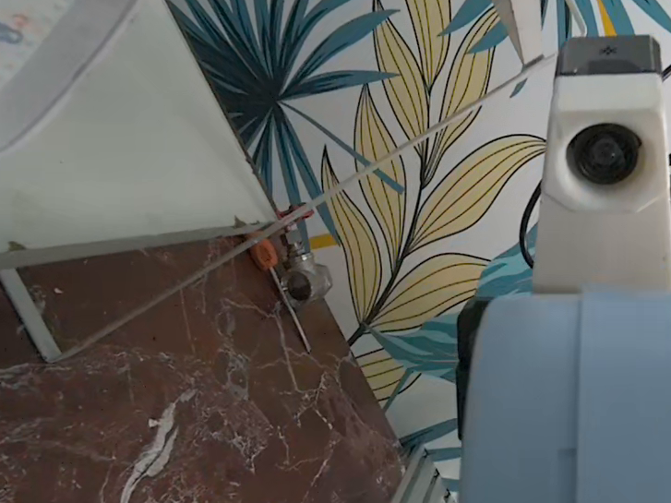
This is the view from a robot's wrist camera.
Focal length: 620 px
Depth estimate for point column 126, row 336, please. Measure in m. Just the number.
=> 0.488
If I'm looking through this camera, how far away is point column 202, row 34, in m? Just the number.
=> 0.866
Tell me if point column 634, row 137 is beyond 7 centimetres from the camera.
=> yes
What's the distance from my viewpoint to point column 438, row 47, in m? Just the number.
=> 0.766
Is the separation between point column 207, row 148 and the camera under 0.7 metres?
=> yes
